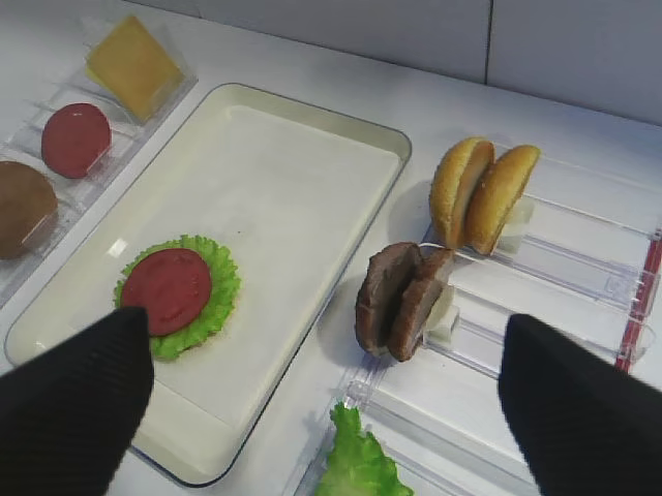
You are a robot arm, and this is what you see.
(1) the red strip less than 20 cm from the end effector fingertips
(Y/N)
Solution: N
